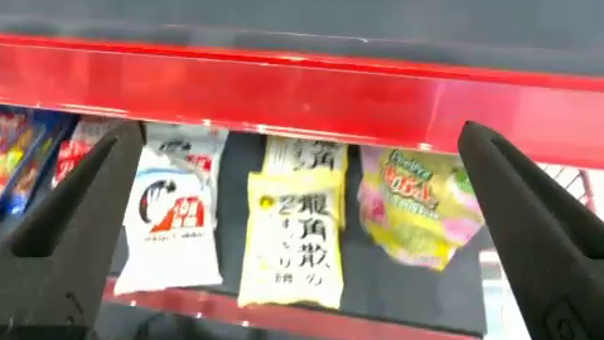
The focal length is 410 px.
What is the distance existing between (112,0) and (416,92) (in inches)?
6.81

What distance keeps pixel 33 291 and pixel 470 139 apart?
111mm

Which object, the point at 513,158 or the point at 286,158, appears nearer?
the point at 513,158

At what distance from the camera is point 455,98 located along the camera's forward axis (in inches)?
7.94

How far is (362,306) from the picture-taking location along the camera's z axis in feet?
1.808

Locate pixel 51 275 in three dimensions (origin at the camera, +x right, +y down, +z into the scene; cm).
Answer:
(-4.5, 1.9, 7.0)

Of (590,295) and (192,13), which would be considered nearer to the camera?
(590,295)

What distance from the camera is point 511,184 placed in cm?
9.9

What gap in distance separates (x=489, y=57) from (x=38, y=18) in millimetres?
239

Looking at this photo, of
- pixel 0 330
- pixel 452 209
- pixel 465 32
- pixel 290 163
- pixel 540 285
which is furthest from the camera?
pixel 290 163

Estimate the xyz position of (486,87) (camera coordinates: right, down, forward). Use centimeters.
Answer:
(8.4, -3.8, 19.6)

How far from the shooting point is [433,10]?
0.206 meters

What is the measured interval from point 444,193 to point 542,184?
0.366m

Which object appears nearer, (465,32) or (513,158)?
(513,158)

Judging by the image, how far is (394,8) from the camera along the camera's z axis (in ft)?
0.681

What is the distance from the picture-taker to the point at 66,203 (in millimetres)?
85

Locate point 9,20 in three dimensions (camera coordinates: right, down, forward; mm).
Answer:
(-166, -85, 215)

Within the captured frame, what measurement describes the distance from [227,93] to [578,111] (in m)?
0.167

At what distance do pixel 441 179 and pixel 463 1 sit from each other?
0.264m

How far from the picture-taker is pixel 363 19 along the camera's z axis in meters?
0.205

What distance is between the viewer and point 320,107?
0.703 feet

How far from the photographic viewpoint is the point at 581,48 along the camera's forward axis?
19.0cm

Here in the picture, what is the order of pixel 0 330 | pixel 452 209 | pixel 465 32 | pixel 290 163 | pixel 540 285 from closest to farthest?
pixel 0 330, pixel 540 285, pixel 465 32, pixel 452 209, pixel 290 163
